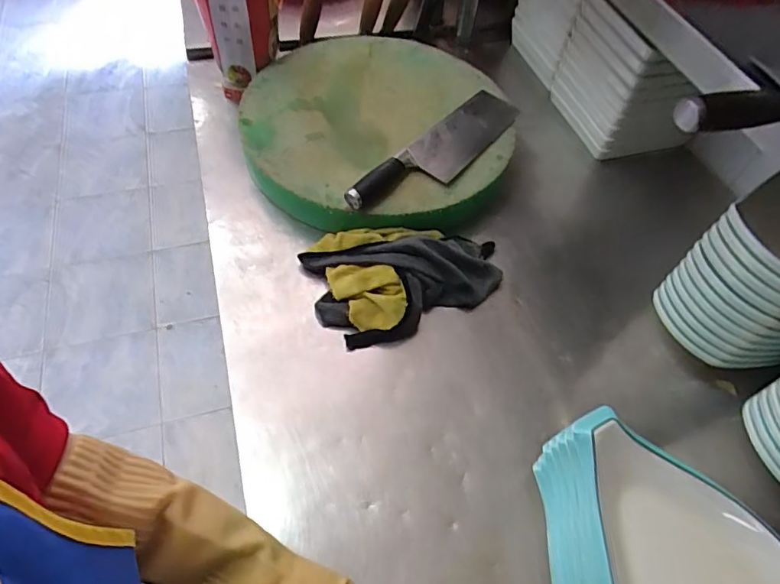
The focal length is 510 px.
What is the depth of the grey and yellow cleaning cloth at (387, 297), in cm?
65.8
